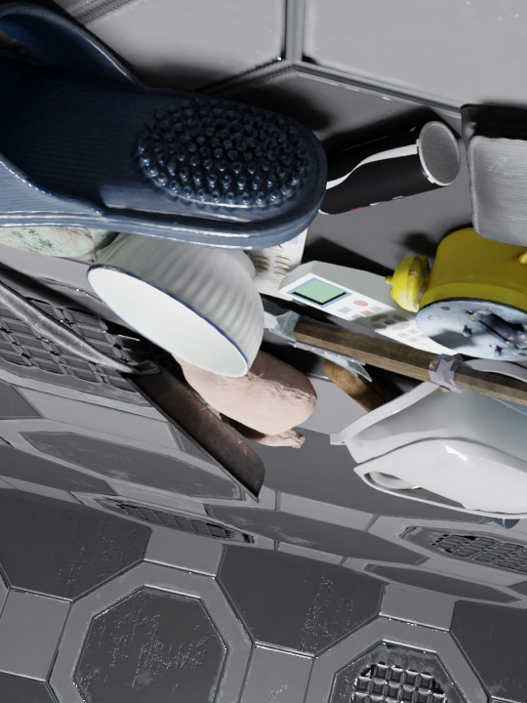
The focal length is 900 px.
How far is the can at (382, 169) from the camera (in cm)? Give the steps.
Edges: (325, 193), (460, 148)
True span: about 7.1 cm
Span in the image = sqrt((460 - 325)^2 + (193 - 148)^2) = 142 px
Depth = focal length * true span / span in the image = 900 * 7.1 / 142 = 45.0 cm
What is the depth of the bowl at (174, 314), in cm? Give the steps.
Edges: (94, 292), (258, 292)
True span: about 10.7 cm
Span in the image = 258 - 94 = 164 px
Depth = focal length * true span / span in the image = 900 * 10.7 / 164 = 58.7 cm
